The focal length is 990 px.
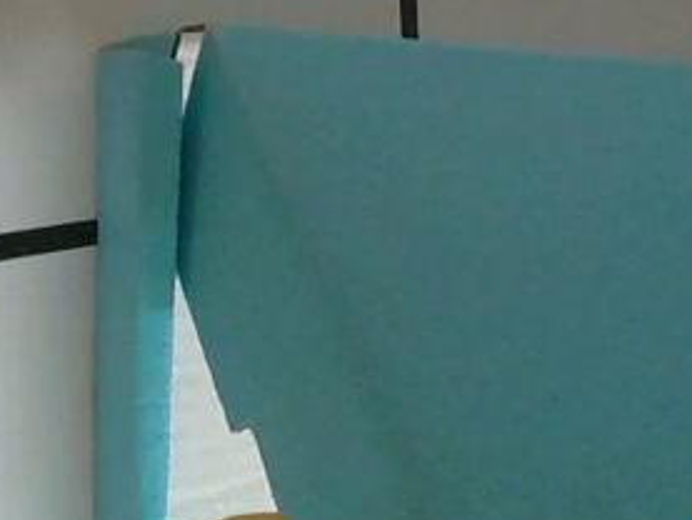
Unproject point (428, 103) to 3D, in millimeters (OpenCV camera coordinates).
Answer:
(13, -24, 150)

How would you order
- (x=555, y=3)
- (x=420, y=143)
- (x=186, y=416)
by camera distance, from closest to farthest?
(x=420, y=143) → (x=186, y=416) → (x=555, y=3)

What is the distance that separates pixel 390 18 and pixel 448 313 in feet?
0.250

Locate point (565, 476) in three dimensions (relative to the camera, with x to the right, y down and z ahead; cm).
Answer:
(2.4, 2.4, 10.7)

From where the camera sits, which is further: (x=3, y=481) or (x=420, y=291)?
(x=3, y=481)

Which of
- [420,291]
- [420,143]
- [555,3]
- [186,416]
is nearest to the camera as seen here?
[420,291]

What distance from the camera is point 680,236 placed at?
145 mm

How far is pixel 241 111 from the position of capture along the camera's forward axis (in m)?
0.136

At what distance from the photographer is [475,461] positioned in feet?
0.348

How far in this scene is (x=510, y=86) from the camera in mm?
160

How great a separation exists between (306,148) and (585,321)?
43 mm

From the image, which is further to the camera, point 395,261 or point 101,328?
point 101,328

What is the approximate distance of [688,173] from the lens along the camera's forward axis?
15.9 centimetres

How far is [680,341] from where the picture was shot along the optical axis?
0.128m

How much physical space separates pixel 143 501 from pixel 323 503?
48 mm

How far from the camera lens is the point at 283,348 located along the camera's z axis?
128 millimetres

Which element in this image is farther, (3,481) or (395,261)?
(3,481)

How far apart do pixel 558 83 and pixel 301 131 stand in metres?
0.053

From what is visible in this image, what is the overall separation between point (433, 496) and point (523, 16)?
12.0 cm

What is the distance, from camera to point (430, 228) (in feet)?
0.427

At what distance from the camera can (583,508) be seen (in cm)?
10.5

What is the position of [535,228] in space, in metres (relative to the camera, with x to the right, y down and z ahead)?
(0.027, -0.004, 0.137)
